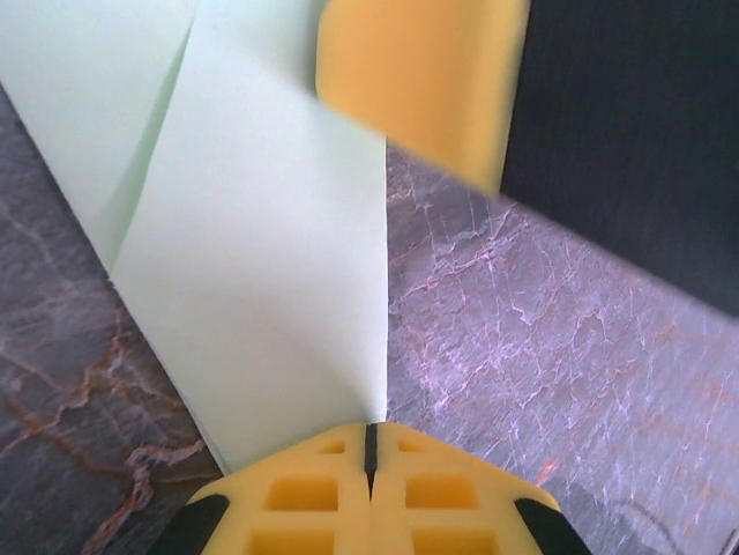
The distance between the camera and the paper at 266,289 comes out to 3.0 inches.
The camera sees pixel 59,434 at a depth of 2.4 inches.
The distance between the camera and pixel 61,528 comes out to 2.5 inches.
